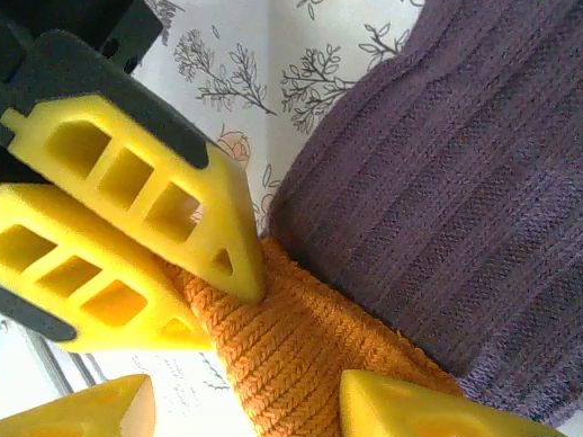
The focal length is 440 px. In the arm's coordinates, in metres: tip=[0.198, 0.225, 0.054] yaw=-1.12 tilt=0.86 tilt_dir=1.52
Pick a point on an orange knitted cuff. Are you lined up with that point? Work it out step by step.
Orange knitted cuff: at (285, 349)
Spot straight below the gripper: (253, 390)
Offset right in the image: about 0.004 m
Offset up in the image: about 0.008 m
Image right, in the arm's axes = (cos(yaw), sin(yaw)) = (cos(-1.12), sin(-1.12)) = (0.436, -0.900)
Image up, in the arm's axes = (-sin(yaw), cos(yaw)) = (0.900, 0.436)
Move = offset right * image right + offset up * image up = 0.004 * (0.436, -0.900) + 0.008 * (0.900, 0.436) = (0.009, 0.000) m
Goal = tip + move = (0.198, 0.225) + (0.009, 0.000) = (0.207, 0.225) m
Distance to move = sqrt(0.009^2 + 0.000^2) = 0.009 m
Lined up (within 0.02 m)? 0.009 < 0.02, so yes
